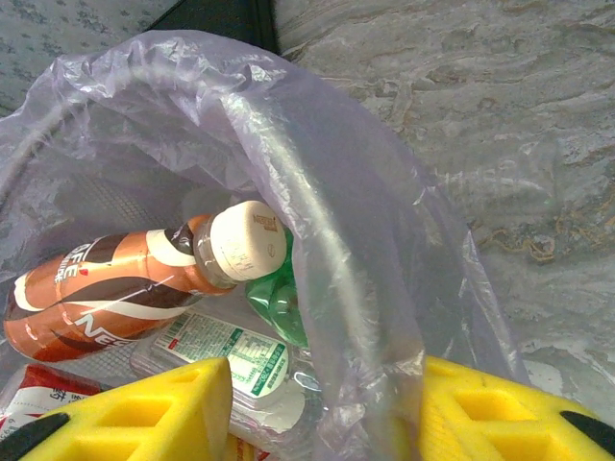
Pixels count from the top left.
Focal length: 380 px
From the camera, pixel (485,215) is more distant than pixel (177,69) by 21 cm.
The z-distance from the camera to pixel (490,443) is 6 cm.
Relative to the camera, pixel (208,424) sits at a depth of 7 cm.
